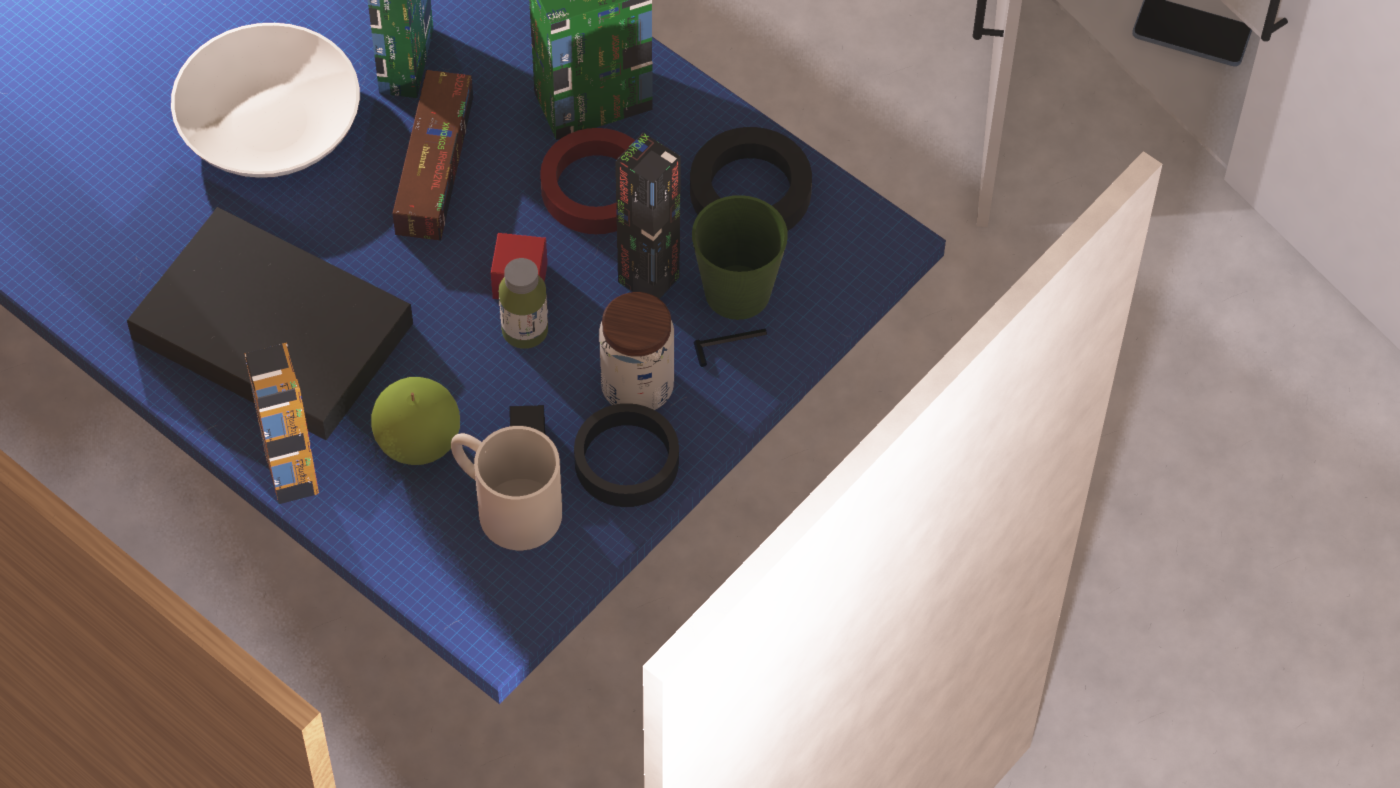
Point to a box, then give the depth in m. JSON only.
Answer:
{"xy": [433, 155], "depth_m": 3.017}

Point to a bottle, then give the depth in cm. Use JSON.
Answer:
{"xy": [523, 304], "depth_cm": 289.1}

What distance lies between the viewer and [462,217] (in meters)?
3.025

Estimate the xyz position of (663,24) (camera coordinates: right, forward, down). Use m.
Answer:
(-0.048, 4.219, -0.483)

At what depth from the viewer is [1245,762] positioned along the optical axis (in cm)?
367.6

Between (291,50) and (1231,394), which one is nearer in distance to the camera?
(291,50)

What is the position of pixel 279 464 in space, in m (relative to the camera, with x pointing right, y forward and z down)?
(-0.365, 2.806, 0.061)

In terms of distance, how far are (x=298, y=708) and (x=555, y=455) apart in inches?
16.48

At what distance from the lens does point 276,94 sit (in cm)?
309.3

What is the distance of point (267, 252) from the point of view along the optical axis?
296.1cm

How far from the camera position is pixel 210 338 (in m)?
2.912

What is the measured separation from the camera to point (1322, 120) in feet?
12.569

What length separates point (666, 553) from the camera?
380.9cm

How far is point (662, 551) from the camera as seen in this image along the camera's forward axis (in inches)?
150.02

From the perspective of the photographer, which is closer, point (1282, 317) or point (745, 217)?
point (745, 217)

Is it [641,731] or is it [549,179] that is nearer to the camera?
[549,179]

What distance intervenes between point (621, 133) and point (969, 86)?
1.210 m

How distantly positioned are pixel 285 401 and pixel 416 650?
1055 mm

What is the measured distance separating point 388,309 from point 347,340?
4.9 cm
